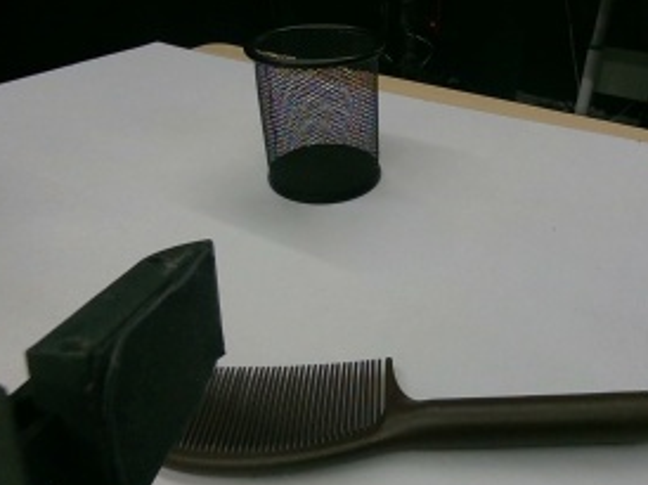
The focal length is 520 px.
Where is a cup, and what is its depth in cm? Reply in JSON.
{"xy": [315, 91], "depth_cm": 30.7}
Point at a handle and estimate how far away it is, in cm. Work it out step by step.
Pixel: (623, 417)
Endpoints: (533, 397), (535, 446)
Apparent size = sqrt((535 - 533)^2 + (446 - 397)^2) = 49 px
True size: about 1.8 cm
Depth = focal length * true size / apparent size = 520 * 1.8 / 49 = 19.1 cm
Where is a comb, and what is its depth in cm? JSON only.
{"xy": [284, 417], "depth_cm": 20.8}
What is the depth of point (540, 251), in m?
0.31
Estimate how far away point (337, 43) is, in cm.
36.1
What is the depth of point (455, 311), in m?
0.27
